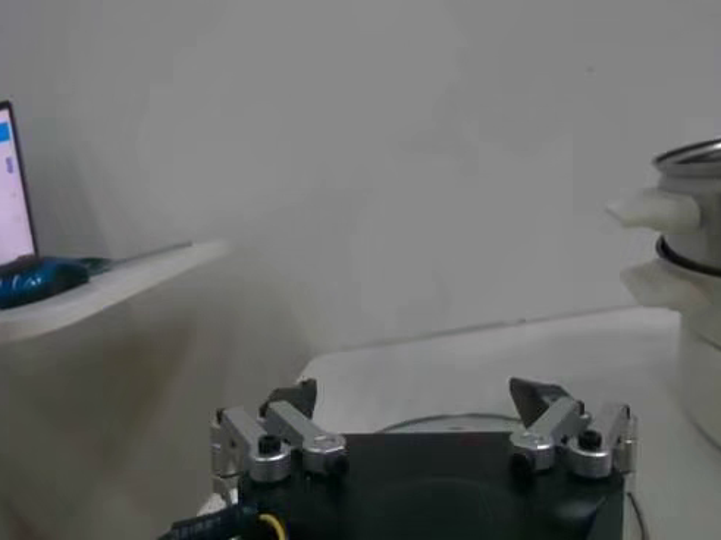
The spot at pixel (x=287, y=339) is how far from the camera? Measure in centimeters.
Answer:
about 77.5 centimeters
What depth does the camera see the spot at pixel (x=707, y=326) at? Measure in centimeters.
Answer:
about 31.4 centimeters
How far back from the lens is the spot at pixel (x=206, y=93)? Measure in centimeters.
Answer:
about 72.4 centimeters
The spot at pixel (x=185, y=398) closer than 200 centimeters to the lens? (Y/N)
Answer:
Y
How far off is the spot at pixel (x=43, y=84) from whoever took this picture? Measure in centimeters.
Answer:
about 78.4 centimeters
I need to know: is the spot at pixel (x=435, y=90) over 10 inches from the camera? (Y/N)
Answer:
Y
